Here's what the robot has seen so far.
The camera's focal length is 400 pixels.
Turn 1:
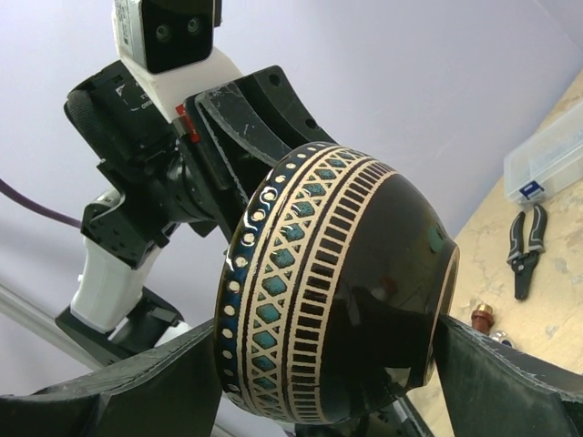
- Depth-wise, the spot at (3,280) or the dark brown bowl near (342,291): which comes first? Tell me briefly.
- The dark brown bowl near (342,291), it seems.
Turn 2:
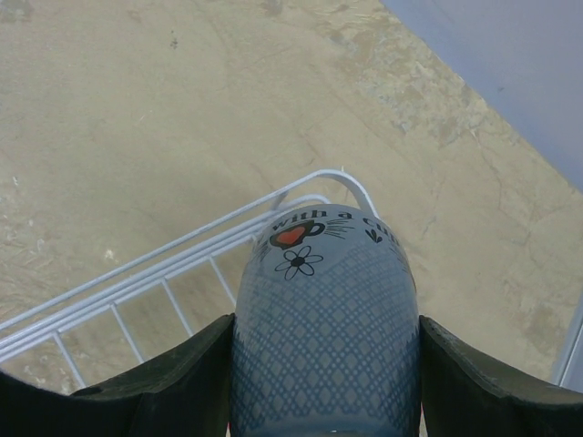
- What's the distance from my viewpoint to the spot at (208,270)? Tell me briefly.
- About 11 inches.
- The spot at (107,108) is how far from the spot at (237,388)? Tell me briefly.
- Roughly 8 inches in a straight line.
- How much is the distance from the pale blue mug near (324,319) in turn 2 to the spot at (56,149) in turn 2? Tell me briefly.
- I get 9 inches.
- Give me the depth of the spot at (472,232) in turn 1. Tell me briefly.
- 27 inches, roughly.
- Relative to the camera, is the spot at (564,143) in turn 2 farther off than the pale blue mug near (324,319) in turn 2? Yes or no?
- yes
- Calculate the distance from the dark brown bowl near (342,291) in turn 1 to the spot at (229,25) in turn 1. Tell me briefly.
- About 28 inches.
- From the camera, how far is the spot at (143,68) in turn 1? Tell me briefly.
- About 8 inches.
